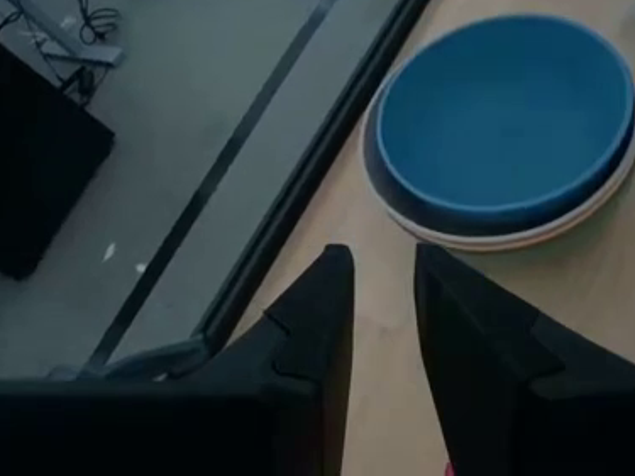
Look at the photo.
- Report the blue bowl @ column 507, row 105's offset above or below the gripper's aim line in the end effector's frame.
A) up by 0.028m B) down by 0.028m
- B)
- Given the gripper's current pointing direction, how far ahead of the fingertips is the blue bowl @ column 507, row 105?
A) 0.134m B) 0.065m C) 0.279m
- C)
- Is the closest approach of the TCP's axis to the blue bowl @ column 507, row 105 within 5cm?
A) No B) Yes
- A)
